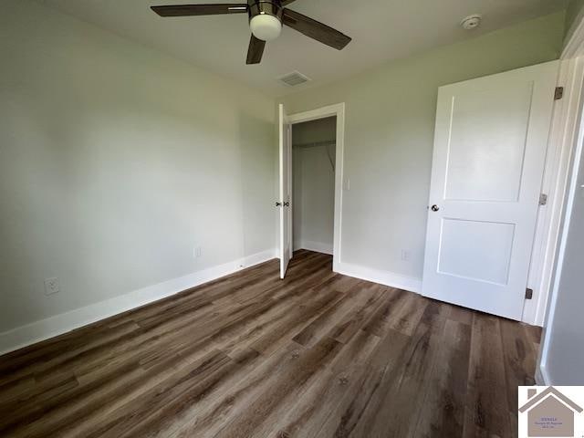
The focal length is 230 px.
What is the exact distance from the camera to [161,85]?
231 cm

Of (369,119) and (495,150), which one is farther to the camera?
(369,119)

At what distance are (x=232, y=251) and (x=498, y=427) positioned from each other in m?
2.77

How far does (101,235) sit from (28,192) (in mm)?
545

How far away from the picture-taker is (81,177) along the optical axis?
1.90 metres

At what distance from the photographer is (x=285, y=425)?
1.17 metres

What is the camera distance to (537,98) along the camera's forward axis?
180cm

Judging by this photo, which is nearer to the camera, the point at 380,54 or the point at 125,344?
the point at 125,344

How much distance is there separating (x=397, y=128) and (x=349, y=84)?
0.83m

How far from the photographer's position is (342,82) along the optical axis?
2848 mm

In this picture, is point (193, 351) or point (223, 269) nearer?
point (193, 351)

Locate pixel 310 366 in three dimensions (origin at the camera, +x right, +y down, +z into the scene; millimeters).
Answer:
(124, 975, 1551)

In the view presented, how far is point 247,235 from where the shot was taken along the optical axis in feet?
11.0

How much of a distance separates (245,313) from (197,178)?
5.15ft

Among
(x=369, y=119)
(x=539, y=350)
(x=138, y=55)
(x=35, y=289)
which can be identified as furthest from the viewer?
(x=369, y=119)

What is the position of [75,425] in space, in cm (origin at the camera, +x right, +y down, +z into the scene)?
(-109, 104, 118)

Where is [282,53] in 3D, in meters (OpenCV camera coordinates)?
(-0.09, -1.63, 2.31)

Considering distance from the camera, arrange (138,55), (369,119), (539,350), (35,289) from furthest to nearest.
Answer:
(369,119)
(138,55)
(35,289)
(539,350)

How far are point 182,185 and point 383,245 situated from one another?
7.77ft

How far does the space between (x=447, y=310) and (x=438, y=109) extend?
190cm

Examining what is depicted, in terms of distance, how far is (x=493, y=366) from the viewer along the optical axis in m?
1.54

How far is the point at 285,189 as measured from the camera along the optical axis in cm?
312

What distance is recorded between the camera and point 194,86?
101 inches
